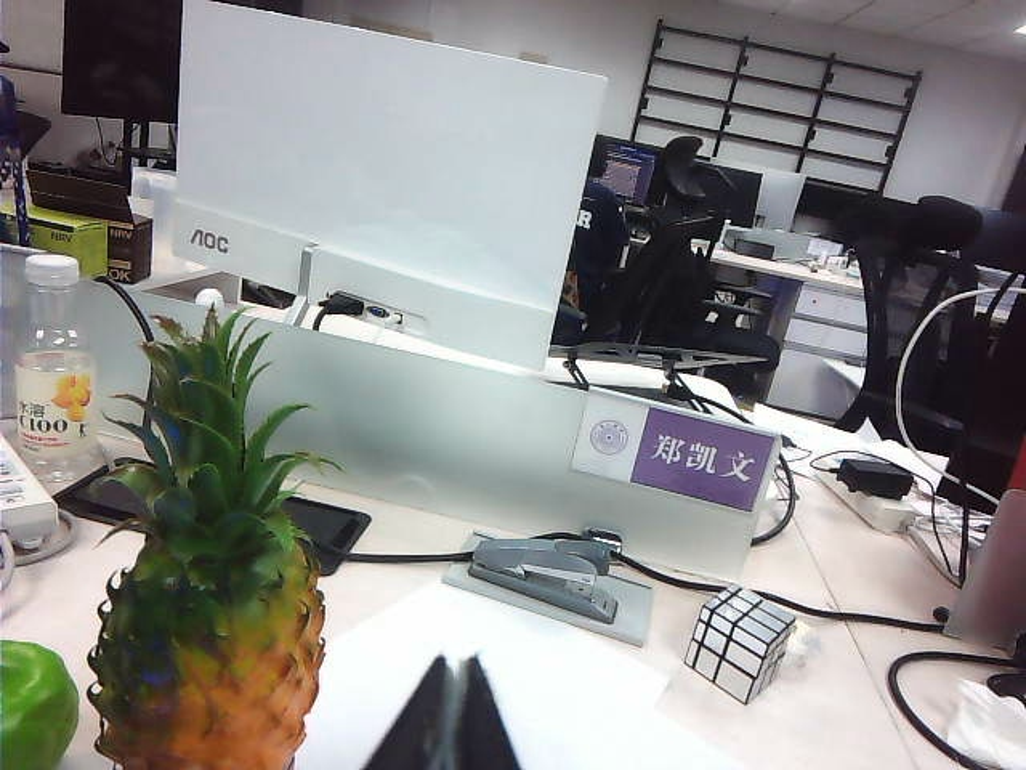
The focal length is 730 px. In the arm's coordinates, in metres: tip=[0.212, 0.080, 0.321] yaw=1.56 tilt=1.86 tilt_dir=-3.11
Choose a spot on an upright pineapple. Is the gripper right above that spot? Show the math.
Upright pineapple: pixel (207, 634)
Spot straight below the gripper: below the picture
Offset right in the picture: about -0.103 m
Offset up in the picture: about 0.181 m
Picture right, in the arm's axes = (cos(yaw), sin(yaw)) = (cos(1.56), sin(1.56)) = (0.011, 1.000)
Picture up, in the arm's axes = (-sin(yaw), cos(yaw)) = (-1.000, 0.011)
Move = offset right * picture right + offset up * picture up = -0.103 * (0.011, 1.000) + 0.181 * (-1.000, 0.011) = (-0.182, -0.101) m
Goal = tip + move = (0.212, 0.080) + (-0.182, -0.101) = (0.030, -0.021) m
Distance to move = sqrt((-0.182)^2 + (-0.101)^2) = 0.208 m
Lined up (within 0.02 m)? 0.208 >= 0.02, so no
